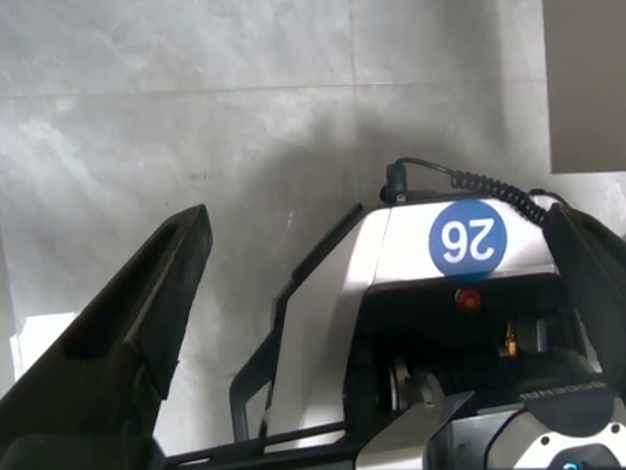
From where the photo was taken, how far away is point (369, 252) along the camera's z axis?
0.50 m

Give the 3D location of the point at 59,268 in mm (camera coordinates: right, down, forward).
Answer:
(-398, 54, 737)

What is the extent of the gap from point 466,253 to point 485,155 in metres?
0.33

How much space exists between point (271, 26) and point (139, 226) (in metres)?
0.38

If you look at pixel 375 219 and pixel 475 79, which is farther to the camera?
pixel 475 79

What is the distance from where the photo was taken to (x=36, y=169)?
2.316ft

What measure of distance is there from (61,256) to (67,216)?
65mm

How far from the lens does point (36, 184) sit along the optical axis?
27.98 inches

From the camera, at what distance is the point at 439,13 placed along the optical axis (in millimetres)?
714

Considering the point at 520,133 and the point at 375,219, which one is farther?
the point at 520,133

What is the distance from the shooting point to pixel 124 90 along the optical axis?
700 mm

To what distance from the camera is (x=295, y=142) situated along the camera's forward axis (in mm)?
730

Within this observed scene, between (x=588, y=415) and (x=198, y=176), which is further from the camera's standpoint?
(x=198, y=176)

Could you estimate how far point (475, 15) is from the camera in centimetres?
71.9

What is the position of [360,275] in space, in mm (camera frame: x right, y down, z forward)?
(55, 45, 489)

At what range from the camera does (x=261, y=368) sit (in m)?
0.70

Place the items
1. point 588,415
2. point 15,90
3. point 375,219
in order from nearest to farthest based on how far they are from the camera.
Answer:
1. point 588,415
2. point 375,219
3. point 15,90

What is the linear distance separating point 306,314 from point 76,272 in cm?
44.0

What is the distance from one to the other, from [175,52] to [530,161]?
0.62 metres

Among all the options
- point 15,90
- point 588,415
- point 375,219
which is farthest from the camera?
point 15,90

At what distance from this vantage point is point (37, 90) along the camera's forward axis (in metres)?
0.69

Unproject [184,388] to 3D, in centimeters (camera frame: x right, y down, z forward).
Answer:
(-22.2, 26.9, 79.8)

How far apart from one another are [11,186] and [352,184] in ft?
1.72
